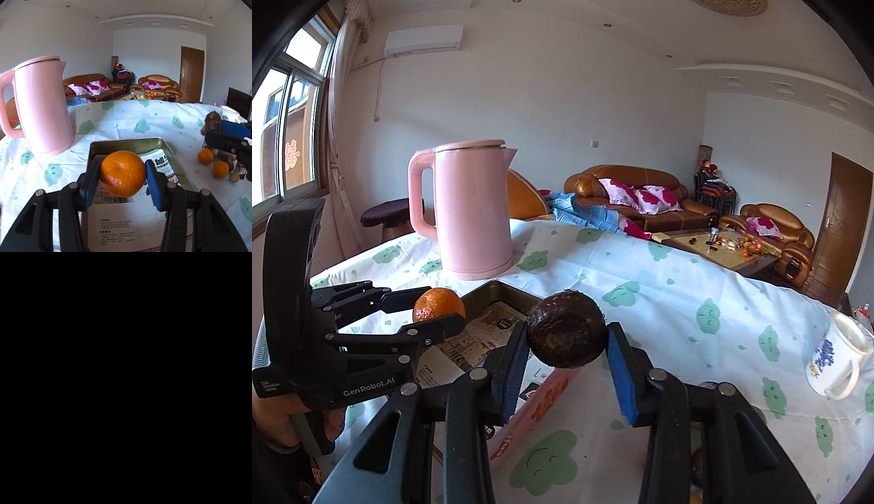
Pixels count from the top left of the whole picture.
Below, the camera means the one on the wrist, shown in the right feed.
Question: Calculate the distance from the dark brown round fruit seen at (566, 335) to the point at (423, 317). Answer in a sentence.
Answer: The dark brown round fruit seen at (566, 335) and the point at (423, 317) are 12 centimeters apart.

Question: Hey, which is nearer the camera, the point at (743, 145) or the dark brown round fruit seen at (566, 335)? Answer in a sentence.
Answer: Of the point at (743, 145) and the dark brown round fruit seen at (566, 335), the lower depth value goes to the dark brown round fruit seen at (566, 335).

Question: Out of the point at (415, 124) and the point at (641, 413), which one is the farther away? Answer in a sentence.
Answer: Of the point at (415, 124) and the point at (641, 413), the one farther from the camera is the point at (415, 124).

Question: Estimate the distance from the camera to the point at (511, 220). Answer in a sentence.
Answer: The depth of the point at (511, 220) is 53 centimeters.

